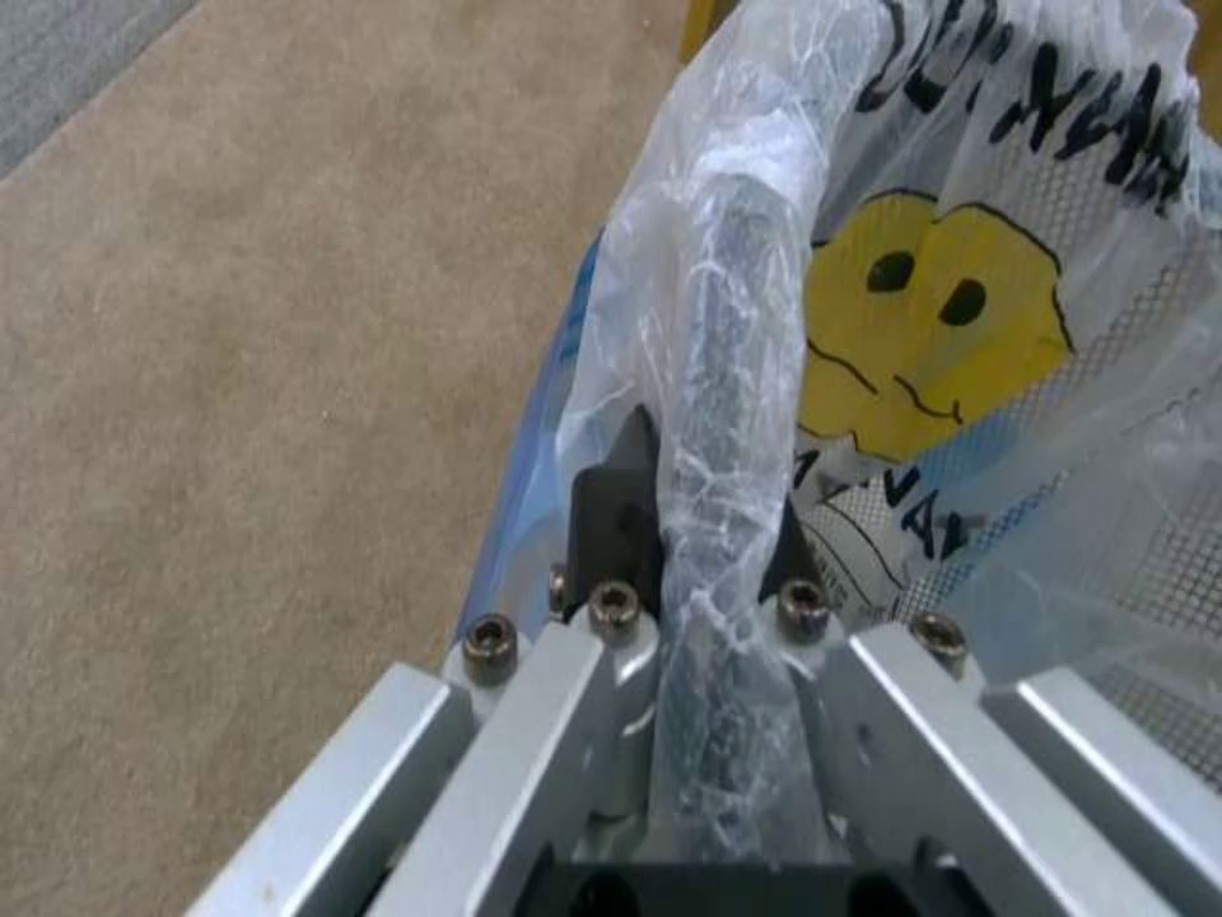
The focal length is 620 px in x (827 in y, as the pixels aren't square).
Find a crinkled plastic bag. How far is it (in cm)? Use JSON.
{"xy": [905, 227], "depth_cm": 17.5}
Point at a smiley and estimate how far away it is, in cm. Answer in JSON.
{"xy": [936, 320], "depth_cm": 19.2}
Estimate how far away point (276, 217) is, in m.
0.59
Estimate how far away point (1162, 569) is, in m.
0.18
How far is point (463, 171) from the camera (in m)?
0.66
